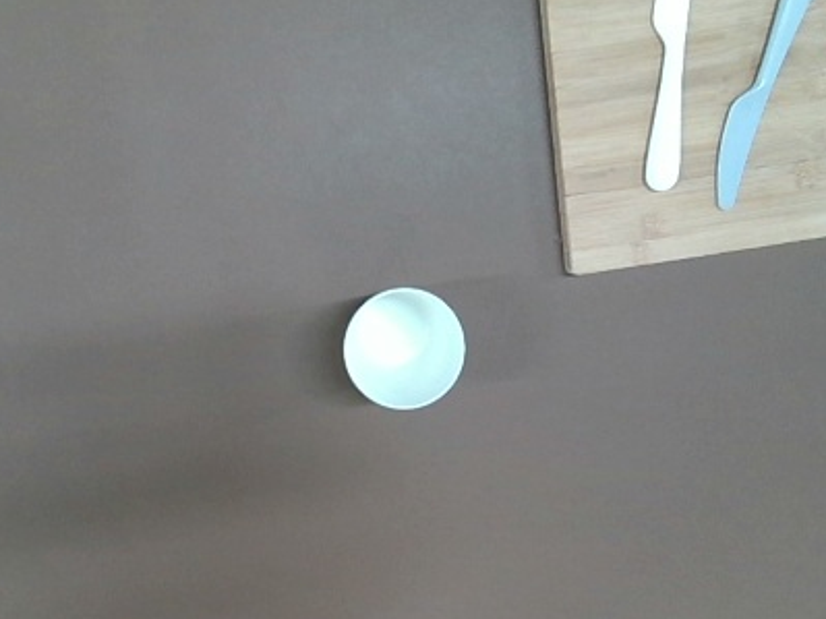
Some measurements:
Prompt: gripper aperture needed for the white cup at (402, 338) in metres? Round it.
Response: About 0.08 m across.

